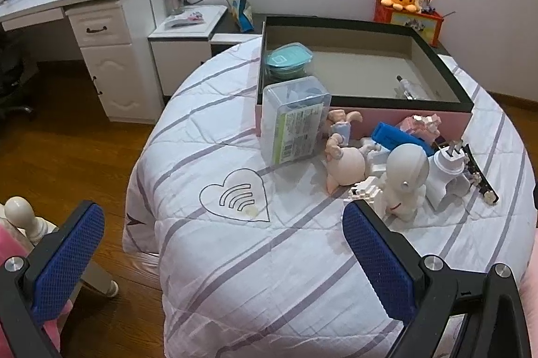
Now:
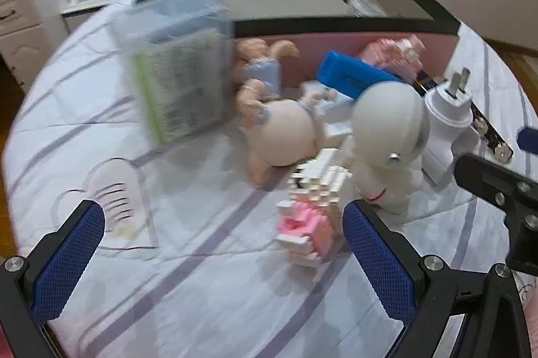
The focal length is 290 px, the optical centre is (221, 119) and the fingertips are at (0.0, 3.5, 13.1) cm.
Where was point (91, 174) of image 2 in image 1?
[228, 177]
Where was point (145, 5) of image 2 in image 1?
[287, 84]
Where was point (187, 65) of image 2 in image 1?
[304, 122]
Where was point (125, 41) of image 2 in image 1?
[279, 106]
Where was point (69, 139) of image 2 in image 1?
[209, 152]
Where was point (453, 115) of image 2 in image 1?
[449, 166]
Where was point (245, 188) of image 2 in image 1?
[322, 195]
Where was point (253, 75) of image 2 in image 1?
[336, 131]
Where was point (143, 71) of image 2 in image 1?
[283, 122]
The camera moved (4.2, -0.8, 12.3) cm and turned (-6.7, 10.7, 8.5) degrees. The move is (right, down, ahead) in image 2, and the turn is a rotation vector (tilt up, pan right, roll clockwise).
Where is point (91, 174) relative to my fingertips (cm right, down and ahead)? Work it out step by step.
In image 1: (228, 177)
Lens distortion: too large to triangulate
Depth by eye ≈ 17.1 cm
Right of the camera ≈ -8.4 cm
Down from the camera ≈ 3.6 cm
From the fingertips = (right, down, depth) - fingertips = (-8.4, 3.6, 17.1) - (0.0, 3.5, 13.1) = (-8.4, 0.1, 4.0) cm
Between the fingers? no
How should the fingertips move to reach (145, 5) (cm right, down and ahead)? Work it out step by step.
In image 1: (287, 84)
Lens distortion: too large to triangulate
Depth by eye ≈ 13.7 cm
Right of the camera ≈ -3.9 cm
Down from the camera ≈ -5.9 cm
From the fingertips = (right, down, depth) - fingertips = (-3.9, -5.9, 13.7) - (0.0, 3.5, 13.1) = (-3.9, -9.4, 0.6) cm
Between the fingers? no
